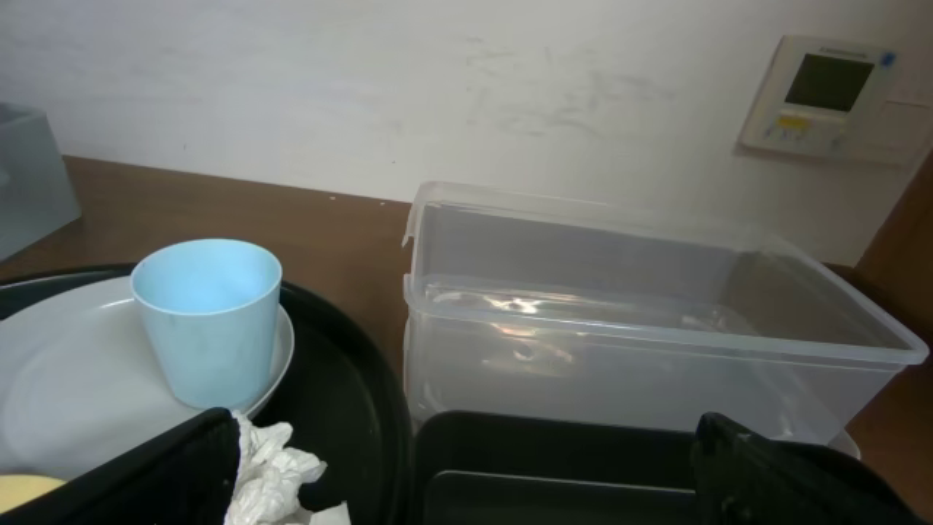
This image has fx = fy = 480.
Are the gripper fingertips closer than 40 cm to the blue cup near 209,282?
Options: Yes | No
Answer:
Yes
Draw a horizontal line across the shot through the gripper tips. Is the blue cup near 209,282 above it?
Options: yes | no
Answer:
yes
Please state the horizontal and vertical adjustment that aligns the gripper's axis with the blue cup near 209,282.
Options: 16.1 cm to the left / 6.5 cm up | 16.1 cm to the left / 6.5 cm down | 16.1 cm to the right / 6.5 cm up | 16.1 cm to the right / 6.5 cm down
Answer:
16.1 cm to the left / 6.5 cm down
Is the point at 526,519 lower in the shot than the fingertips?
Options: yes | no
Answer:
yes
